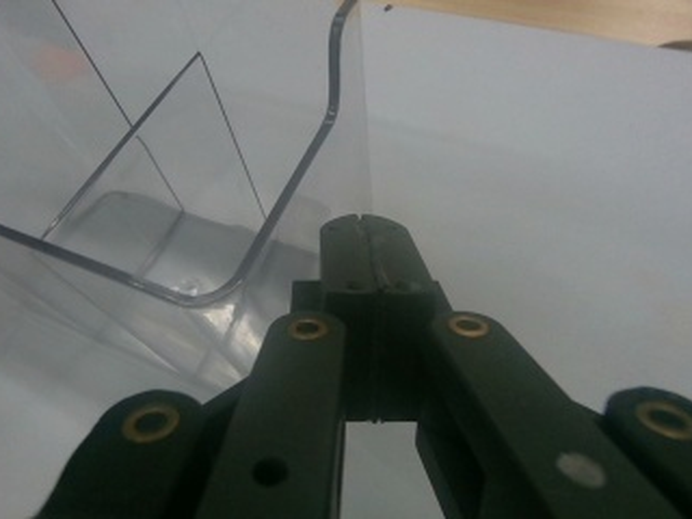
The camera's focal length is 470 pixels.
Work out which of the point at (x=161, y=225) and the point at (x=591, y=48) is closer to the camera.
point at (x=161, y=225)
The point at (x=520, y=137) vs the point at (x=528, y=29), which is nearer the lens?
point at (x=520, y=137)
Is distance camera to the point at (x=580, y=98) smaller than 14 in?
yes
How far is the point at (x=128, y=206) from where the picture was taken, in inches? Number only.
7.4
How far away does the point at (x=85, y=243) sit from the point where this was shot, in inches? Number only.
7.1
